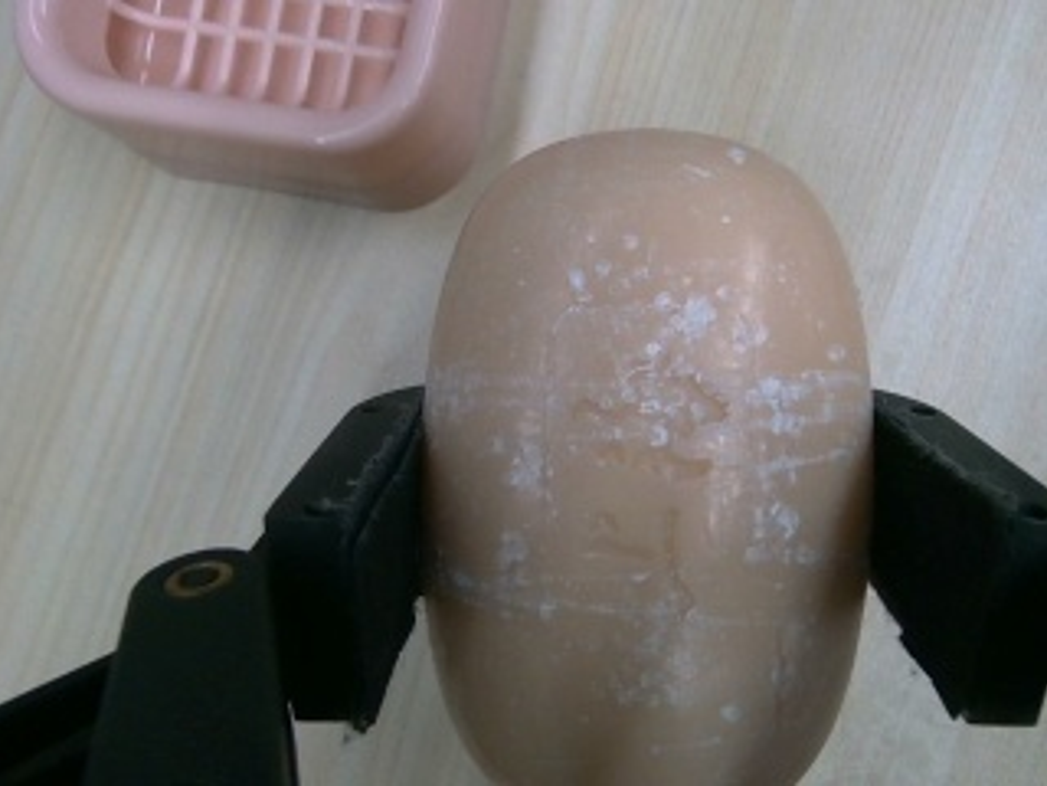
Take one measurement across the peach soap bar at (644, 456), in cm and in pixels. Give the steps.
True size ≈ 5.1 cm
Edge pixels: (430, 456), (868, 456)
Size in the image = 868 - 430 = 438 px
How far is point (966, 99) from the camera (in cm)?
15.1
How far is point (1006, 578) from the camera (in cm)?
6.7
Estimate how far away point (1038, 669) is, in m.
0.070
